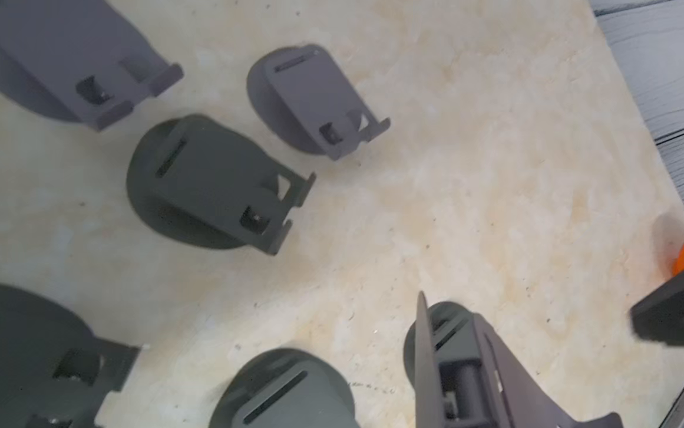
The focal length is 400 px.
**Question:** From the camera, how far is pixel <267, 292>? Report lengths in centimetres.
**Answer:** Maybe 27.2 centimetres.

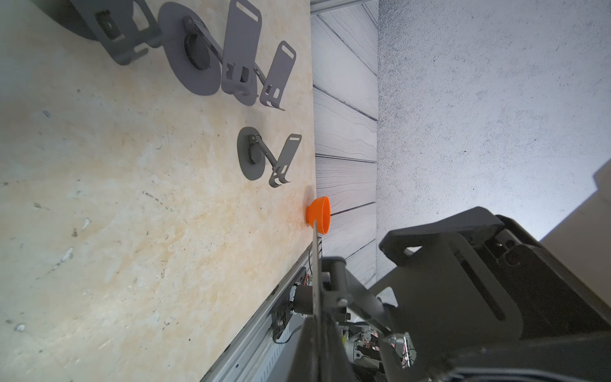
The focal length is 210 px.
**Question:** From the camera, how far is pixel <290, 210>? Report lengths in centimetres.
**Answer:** Maybe 53.7 centimetres.

